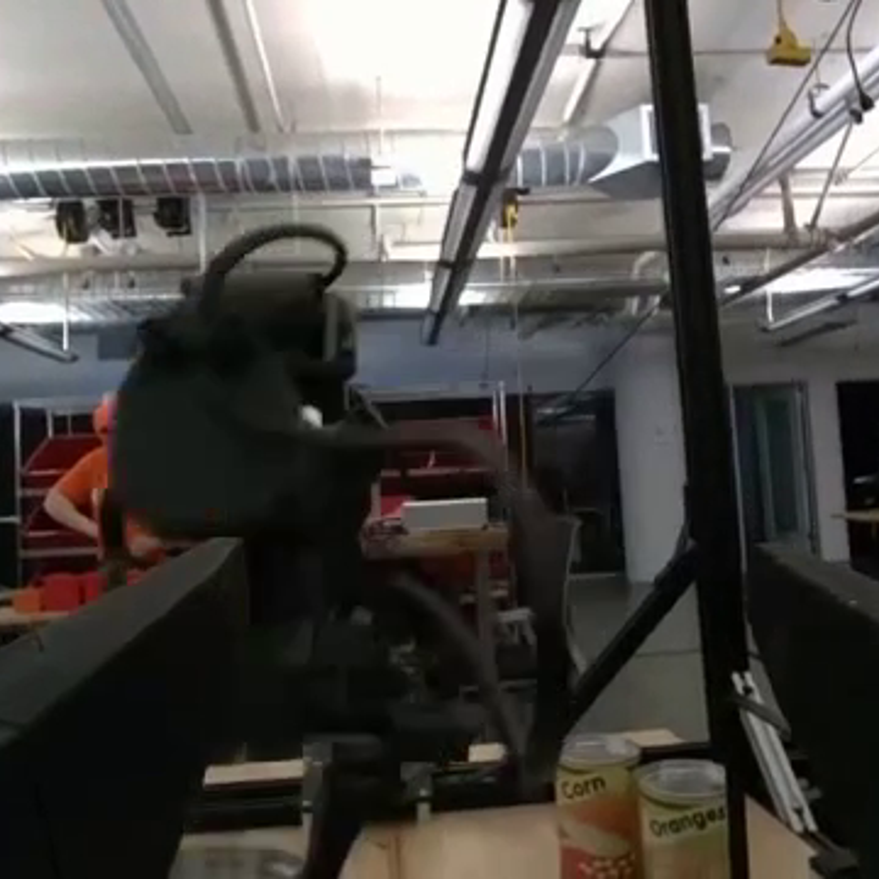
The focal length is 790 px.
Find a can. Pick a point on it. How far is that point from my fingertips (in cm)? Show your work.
Where the fingertips would meet: at (518, 585), depth ≈ 11.0 cm
Can: at (680, 784), depth ≈ 52.1 cm
Ahead = object depth - fingertip depth = 52.1 - 11.0 = 41.1 cm
Right of the fingertips ≈ 14.5 cm
Down from the fingertips ≈ 20.5 cm
Distance = √(ahead² + right² + down²) = √(41.1² + 14.5² + 20.5²) = 48.2 cm
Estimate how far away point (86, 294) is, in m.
4.715
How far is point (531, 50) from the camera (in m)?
2.303
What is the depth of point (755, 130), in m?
3.699
